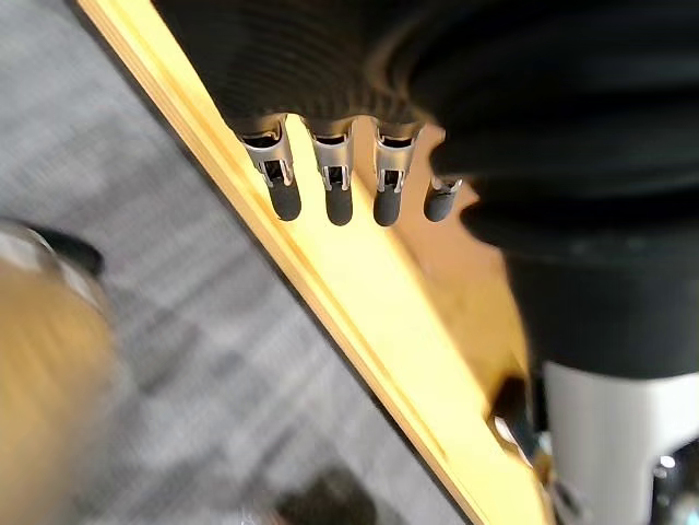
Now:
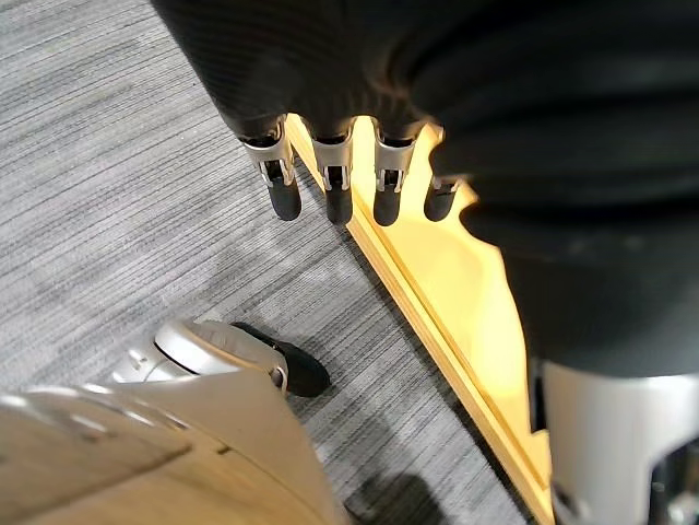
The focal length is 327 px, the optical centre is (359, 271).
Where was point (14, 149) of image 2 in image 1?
out of view
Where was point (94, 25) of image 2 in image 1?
out of view
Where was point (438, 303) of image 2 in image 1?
[351, 318]
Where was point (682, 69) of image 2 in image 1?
on the gripper
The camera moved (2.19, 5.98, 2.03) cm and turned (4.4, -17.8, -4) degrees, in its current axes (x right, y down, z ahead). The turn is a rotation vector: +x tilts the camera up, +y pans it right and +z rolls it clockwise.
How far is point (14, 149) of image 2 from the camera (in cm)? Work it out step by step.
Same point in image 1: out of view, so can't triangulate
Depth ≈ 46.4 cm
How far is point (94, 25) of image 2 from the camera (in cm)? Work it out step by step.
Same point in image 1: out of view, so can't triangulate
Depth ≈ 50.2 cm
